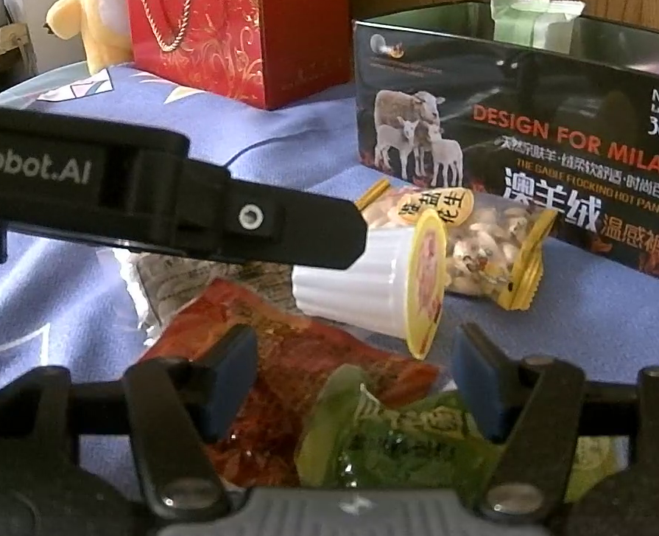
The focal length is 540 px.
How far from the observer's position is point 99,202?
85 mm

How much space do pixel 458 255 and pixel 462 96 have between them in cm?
8.3

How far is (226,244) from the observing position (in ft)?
0.39

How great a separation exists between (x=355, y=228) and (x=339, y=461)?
6.2 cm

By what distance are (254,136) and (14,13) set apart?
587 millimetres

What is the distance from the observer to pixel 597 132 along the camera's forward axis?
0.20 m

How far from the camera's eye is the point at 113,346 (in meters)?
0.20

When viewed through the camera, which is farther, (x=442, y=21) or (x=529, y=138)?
(x=442, y=21)

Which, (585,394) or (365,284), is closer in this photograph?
(585,394)

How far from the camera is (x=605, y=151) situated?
0.20 m

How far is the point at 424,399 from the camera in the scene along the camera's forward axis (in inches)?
6.10

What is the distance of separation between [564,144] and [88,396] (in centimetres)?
20.1

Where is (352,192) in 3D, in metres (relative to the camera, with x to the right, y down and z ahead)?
(0.012, -0.039, 0.284)

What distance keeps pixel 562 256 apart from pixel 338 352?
0.373 ft

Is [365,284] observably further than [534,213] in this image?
No

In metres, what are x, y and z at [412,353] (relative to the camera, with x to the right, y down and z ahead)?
(0.026, 0.027, 0.169)

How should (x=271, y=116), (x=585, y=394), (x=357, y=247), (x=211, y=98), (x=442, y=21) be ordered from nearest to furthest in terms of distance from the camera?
1. (x=585, y=394)
2. (x=357, y=247)
3. (x=442, y=21)
4. (x=271, y=116)
5. (x=211, y=98)

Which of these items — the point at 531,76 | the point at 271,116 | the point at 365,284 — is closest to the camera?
the point at 365,284

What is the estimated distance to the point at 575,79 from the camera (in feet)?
0.64

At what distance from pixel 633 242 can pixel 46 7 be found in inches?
30.49

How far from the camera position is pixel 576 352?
17.6 centimetres

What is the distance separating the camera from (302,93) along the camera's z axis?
42.7 centimetres

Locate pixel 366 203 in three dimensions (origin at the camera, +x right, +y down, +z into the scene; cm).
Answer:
(1.7, -3.0, 25.2)
